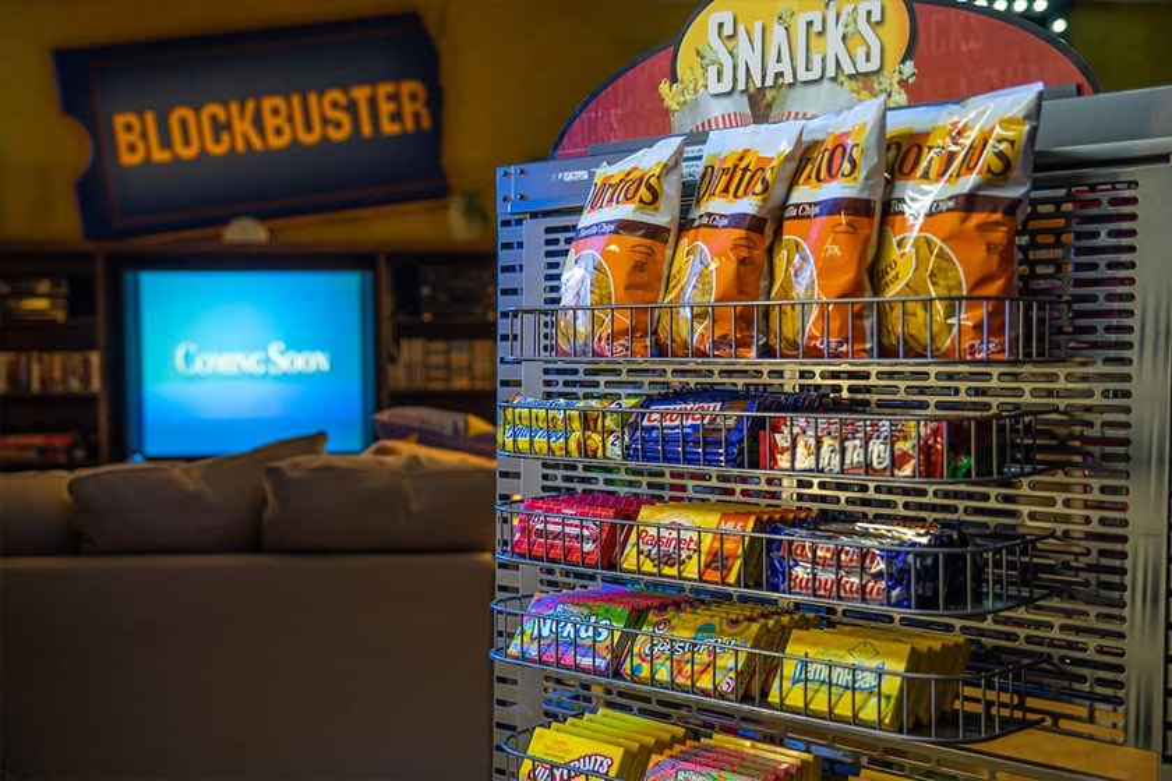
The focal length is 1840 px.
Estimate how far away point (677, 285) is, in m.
2.15
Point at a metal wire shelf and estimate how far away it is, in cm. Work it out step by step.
Position in the image: (784, 329)
Endpoints: (504, 334), (1061, 317)
Apparent size = √((1061 - 504)² + (334 - 317)²) = 557 px
Actual size ≈ 62.3 cm
Distance from the camera = focal length · actual size / apparent size = 1840 · 62.3 / 557 = 205.8 cm
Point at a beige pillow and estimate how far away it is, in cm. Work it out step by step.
Position in the image: (180, 502)
Endpoints: (77, 522), (322, 449)
Apparent size = √((322 - 77)² + (522 - 449)²) = 256 px
Actual size ≈ 58.6 cm
Distance from the camera = focal length · actual size / apparent size = 1840 · 58.6 / 256 = 421.2 cm
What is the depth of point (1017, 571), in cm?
200.2
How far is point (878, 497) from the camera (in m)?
2.17
